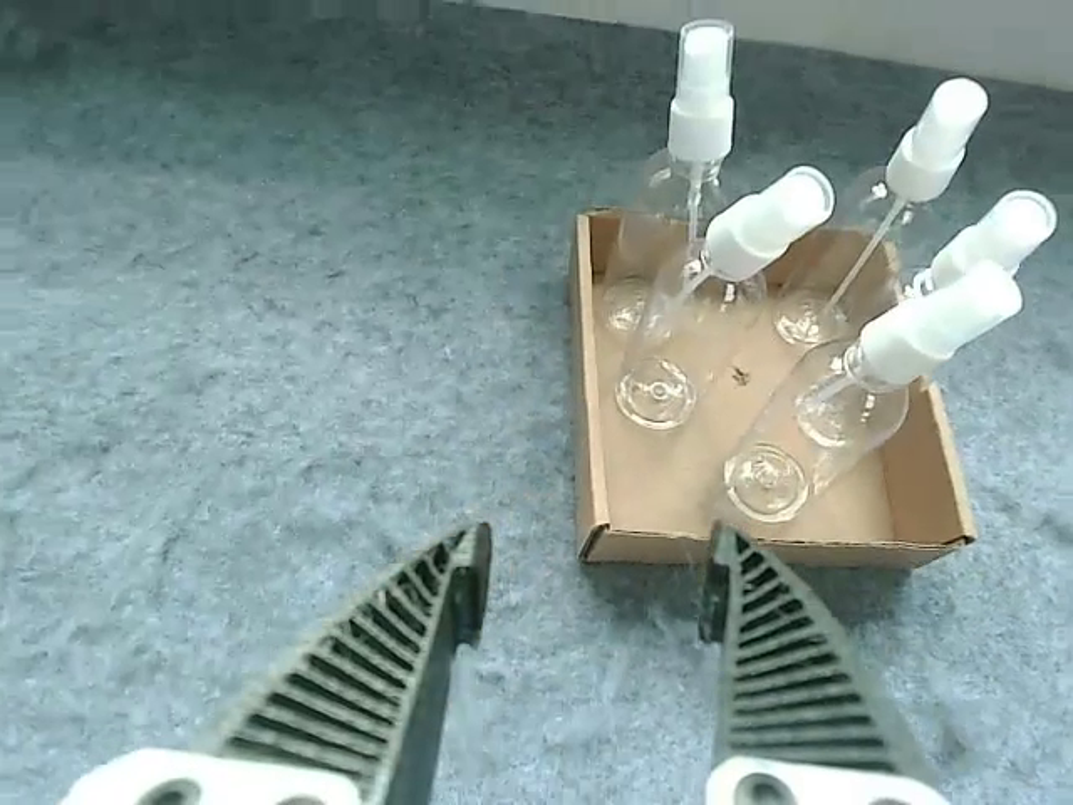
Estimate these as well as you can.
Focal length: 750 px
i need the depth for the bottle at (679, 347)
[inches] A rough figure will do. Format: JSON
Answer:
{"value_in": 12}
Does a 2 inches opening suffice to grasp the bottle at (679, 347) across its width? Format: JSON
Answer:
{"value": true}
